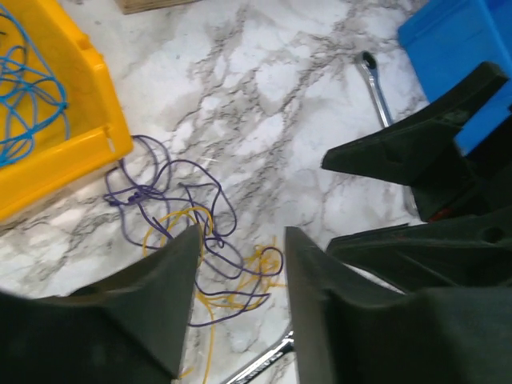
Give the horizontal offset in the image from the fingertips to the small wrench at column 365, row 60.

Right by 6.0in.

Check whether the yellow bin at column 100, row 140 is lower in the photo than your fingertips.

No.

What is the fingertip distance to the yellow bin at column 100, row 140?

5.2in.

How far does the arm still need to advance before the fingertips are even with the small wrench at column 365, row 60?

13.1in.

